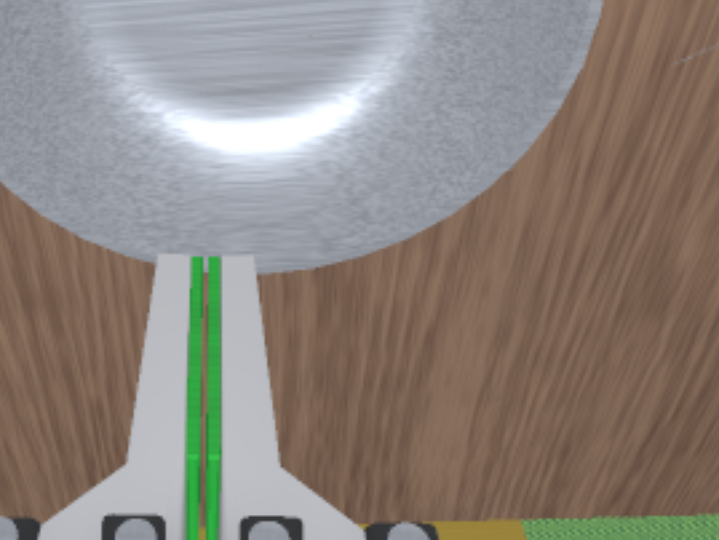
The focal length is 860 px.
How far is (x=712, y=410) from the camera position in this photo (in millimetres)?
407

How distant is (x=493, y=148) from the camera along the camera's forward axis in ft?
0.809

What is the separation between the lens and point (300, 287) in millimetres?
318

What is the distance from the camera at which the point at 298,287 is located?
0.318 m

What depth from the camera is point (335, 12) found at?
234 mm

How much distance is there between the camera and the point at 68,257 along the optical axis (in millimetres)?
291
